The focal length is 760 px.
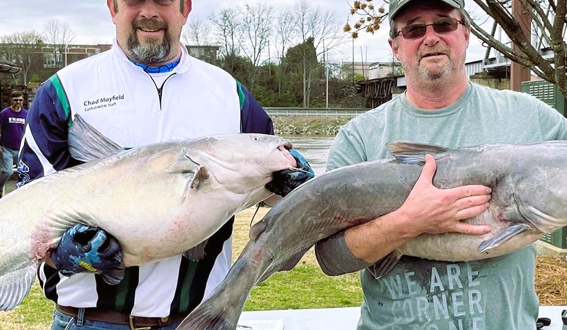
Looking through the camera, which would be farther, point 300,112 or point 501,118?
point 300,112

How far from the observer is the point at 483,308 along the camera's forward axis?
8.49ft

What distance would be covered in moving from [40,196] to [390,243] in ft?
3.80

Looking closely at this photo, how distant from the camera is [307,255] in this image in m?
11.4

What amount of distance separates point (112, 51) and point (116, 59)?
0.05 metres

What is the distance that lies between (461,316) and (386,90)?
59.3 meters

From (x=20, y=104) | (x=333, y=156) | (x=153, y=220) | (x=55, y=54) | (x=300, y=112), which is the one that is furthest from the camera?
(x=300, y=112)

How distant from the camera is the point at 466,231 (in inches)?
96.5

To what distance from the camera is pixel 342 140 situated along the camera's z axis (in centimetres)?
288

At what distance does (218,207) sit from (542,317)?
2.76 m

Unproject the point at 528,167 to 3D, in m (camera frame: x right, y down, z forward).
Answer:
(0.81, 0.01, 2.45)

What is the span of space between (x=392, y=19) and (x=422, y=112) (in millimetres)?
365

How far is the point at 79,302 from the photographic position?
274 centimetres

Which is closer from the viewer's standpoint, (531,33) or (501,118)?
(501,118)

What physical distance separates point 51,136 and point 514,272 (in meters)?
1.71

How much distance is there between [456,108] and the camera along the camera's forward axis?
278 cm

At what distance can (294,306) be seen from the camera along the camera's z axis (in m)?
8.19

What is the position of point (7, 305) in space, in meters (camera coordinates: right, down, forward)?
(-0.87, 0.45, 2.47)

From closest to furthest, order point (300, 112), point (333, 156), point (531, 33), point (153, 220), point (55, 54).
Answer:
1. point (153, 220)
2. point (333, 156)
3. point (531, 33)
4. point (55, 54)
5. point (300, 112)

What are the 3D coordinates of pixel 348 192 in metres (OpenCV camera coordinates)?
(0.23, 0.10, 2.63)

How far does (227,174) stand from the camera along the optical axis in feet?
7.96

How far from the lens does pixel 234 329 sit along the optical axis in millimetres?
2435

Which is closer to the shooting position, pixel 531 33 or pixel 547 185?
pixel 547 185
